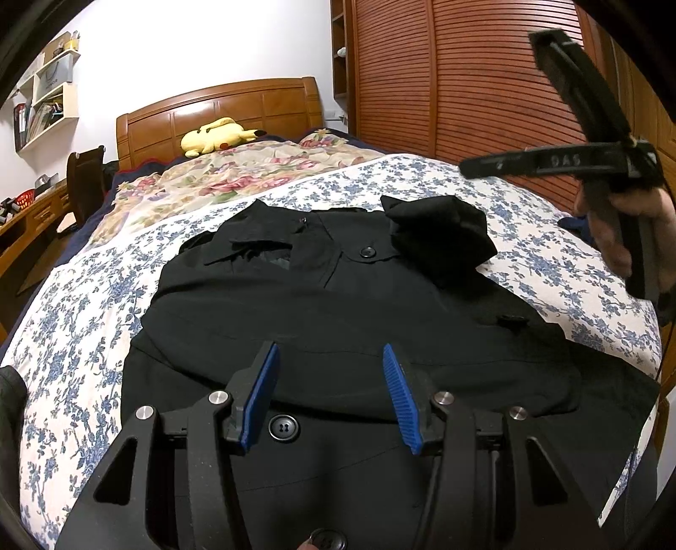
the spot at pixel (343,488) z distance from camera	133 millimetres
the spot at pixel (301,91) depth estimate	1399 millimetres
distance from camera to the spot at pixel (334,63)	1372 millimetres
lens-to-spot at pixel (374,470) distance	142 millimetres
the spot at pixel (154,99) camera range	1045 millimetres
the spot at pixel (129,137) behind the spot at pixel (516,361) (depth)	862 millimetres
